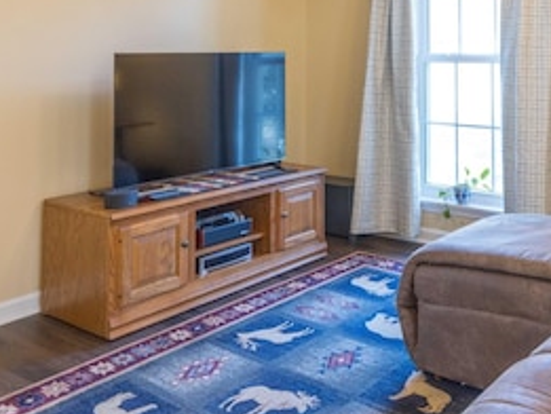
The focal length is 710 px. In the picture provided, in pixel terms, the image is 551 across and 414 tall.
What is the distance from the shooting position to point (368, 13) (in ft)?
15.2

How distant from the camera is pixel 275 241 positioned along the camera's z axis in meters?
4.06

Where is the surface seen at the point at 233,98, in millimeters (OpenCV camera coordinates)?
(-221, -585, 3831)

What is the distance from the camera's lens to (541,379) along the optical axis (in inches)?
65.1

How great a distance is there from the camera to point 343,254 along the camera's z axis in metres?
4.45

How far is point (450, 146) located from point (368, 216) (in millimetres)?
705

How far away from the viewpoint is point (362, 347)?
3.05 m

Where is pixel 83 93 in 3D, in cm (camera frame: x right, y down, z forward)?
(-95, -57, 361)

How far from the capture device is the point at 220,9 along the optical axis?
14.2ft

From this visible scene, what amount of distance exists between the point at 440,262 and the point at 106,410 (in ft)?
4.28

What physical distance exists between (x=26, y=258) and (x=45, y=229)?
0.53ft

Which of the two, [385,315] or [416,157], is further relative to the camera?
[416,157]

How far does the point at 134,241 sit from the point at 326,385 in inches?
42.9

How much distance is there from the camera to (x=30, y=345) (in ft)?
10.3

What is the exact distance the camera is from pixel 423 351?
2.71 meters

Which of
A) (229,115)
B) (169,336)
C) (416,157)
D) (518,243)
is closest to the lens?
(518,243)

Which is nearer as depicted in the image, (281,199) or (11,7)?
(11,7)

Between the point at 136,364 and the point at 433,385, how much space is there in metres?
1.18

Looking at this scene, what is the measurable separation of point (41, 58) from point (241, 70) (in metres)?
1.02

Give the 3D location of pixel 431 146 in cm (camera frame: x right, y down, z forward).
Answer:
(104, -40, 467)

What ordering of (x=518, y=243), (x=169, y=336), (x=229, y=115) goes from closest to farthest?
(x=518, y=243) → (x=169, y=336) → (x=229, y=115)

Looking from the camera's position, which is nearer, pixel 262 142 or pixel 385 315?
pixel 385 315

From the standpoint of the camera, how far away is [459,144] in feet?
14.9
